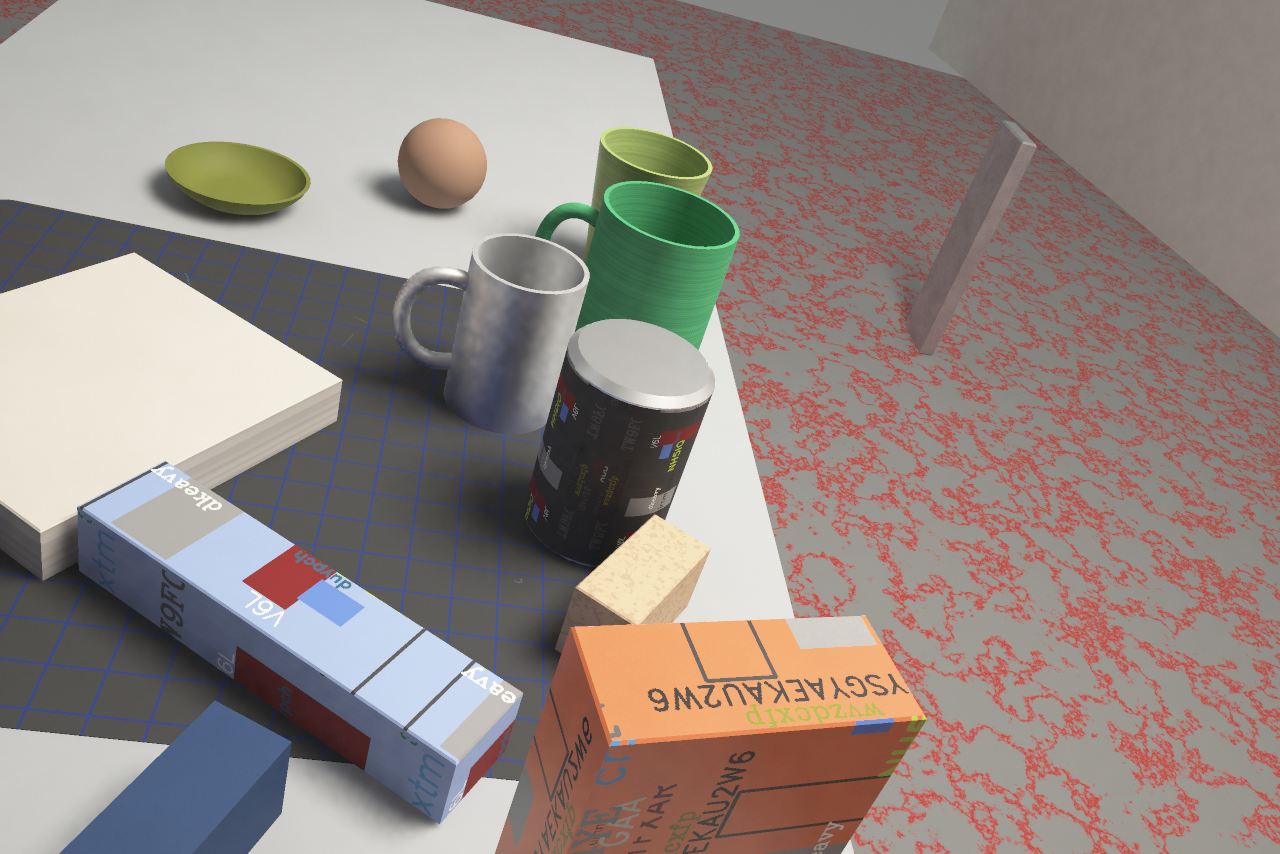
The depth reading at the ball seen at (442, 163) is 80 cm.
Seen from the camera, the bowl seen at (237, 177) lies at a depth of 79 cm.
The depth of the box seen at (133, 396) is 53 cm.
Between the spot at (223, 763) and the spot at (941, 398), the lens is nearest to the spot at (223, 763).
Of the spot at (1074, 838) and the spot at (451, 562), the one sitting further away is the spot at (1074, 838).
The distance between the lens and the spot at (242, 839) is 38 cm.
